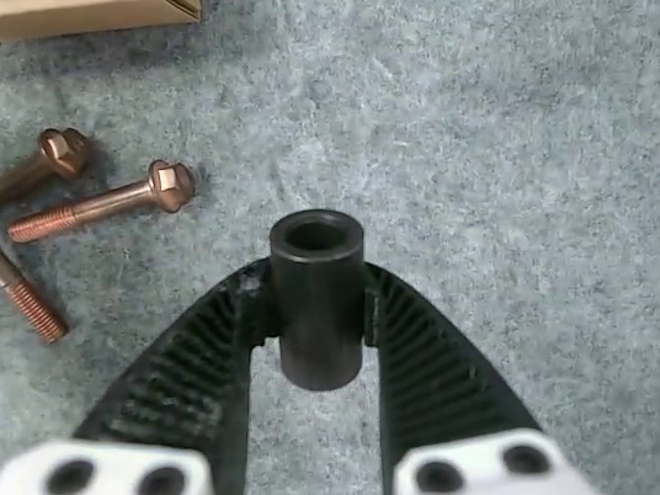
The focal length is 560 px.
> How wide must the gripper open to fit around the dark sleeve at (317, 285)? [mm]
Around 18 millimeters across.
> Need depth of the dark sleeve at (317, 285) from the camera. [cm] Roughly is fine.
12 centimeters, roughly.
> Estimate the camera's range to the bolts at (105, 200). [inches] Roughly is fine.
The camera is 8 inches from the bolts at (105, 200).
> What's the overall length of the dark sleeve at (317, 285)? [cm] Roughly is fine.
4 centimeters, roughly.
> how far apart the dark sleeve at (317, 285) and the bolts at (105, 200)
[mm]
Straight line: 125 millimeters.
